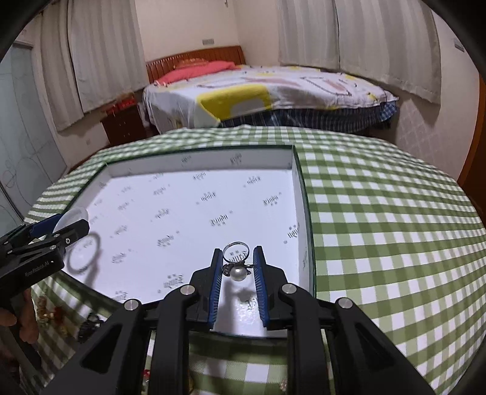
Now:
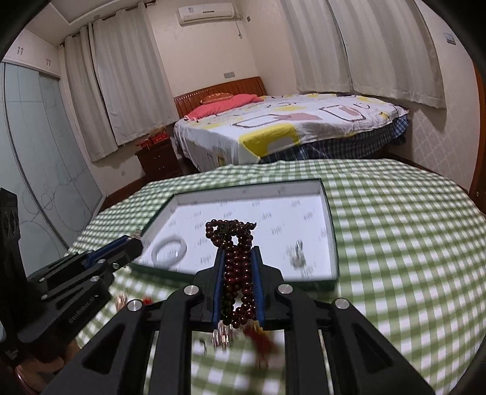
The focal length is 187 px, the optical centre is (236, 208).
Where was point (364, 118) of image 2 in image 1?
[349, 95]
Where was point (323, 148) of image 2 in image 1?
[299, 118]
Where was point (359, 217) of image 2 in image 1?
[349, 209]
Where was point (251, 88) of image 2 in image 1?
[230, 57]
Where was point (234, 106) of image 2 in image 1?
[208, 72]
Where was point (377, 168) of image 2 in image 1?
[367, 147]
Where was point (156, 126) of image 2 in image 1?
[124, 92]
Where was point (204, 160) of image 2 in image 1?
[165, 125]
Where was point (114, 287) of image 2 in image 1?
[38, 285]
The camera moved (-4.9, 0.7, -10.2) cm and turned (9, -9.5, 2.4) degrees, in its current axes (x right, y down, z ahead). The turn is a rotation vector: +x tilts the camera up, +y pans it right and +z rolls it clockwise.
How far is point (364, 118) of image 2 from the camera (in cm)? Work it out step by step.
Same point in image 1: (349, 95)
Lens distortion: too large to triangulate
Estimated depth ≈ 74.3 cm
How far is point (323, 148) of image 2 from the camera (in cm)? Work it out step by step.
Same point in image 1: (299, 118)
Lens distortion: too large to triangulate
Estimated depth ≈ 67.0 cm
